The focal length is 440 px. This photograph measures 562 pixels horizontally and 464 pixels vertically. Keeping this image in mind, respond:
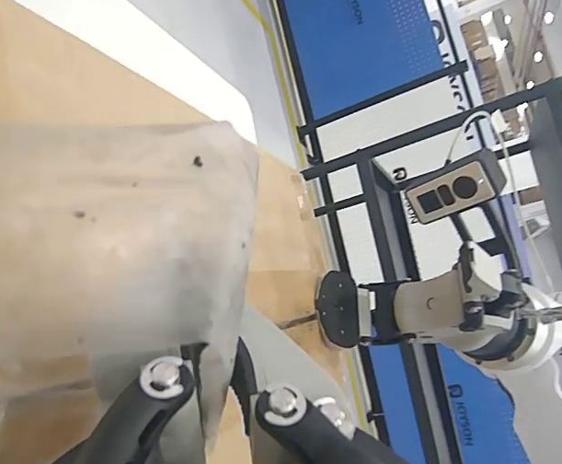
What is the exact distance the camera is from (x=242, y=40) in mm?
2911

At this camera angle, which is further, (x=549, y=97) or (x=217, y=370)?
(x=549, y=97)

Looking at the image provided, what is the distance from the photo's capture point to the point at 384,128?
10.332ft

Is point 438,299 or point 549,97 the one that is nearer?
point 438,299

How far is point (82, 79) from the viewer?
15.7 centimetres

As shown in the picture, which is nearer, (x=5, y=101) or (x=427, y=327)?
(x=5, y=101)

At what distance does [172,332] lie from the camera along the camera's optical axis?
0.113 metres

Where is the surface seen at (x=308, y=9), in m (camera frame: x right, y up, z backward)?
(0.201, 1.659, -3.502)

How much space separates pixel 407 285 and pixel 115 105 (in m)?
0.246

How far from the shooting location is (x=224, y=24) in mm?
2702

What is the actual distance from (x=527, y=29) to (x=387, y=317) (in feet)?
18.464

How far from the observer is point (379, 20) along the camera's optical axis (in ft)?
10.644

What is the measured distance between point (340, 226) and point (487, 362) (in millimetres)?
2926

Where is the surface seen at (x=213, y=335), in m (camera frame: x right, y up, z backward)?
(-0.018, -0.027, -0.115)

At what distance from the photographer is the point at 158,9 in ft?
6.613

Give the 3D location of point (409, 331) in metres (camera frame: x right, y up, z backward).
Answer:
(0.094, -0.073, -0.326)

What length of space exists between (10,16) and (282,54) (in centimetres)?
365.1

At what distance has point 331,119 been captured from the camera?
332.8cm

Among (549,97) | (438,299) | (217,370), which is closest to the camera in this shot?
(217,370)

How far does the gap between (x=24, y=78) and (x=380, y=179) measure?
0.893 m

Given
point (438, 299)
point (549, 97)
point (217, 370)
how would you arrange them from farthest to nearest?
point (549, 97)
point (438, 299)
point (217, 370)

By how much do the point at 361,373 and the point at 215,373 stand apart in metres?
3.159

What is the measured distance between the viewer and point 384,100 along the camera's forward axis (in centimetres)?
317.2
